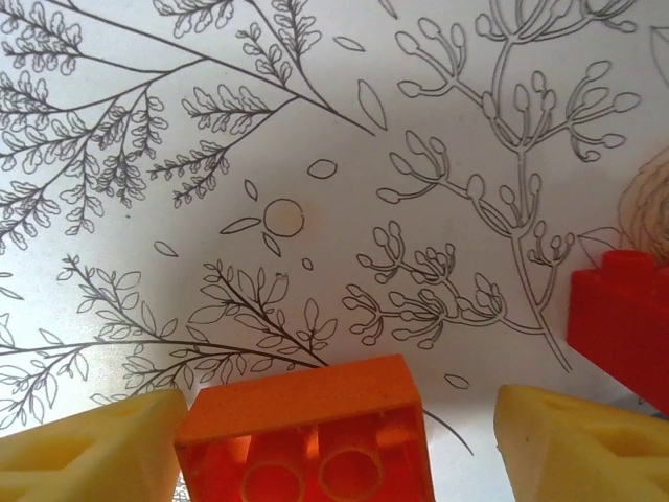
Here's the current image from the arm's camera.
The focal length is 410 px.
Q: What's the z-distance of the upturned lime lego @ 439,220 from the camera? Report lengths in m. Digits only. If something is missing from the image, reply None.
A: None
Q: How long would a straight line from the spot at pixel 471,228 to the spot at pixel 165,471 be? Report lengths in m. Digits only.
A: 0.083
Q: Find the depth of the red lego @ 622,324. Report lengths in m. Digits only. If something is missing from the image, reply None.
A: 0.086
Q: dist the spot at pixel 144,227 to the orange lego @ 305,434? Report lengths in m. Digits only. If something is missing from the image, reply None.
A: 0.057
